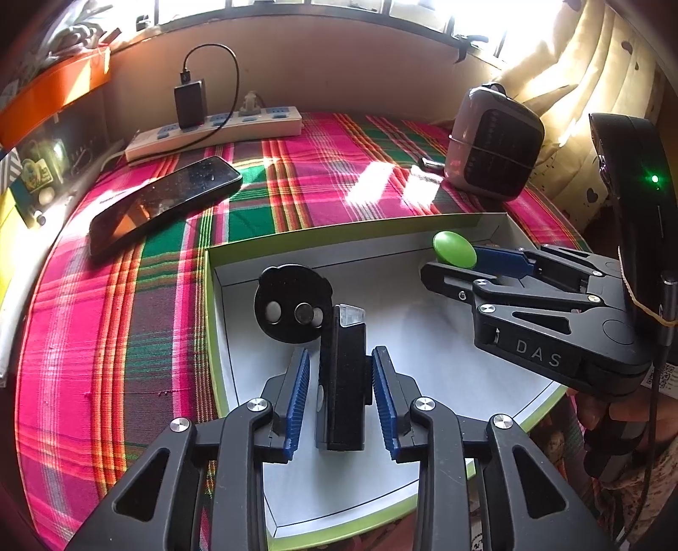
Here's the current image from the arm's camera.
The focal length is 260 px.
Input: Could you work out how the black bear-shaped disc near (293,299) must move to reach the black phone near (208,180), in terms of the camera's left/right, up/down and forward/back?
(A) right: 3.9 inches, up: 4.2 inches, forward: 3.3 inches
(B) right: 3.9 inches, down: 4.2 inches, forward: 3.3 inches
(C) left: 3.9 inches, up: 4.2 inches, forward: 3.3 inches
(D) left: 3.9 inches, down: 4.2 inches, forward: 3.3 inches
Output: C
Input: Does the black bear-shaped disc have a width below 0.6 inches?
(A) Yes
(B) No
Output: B
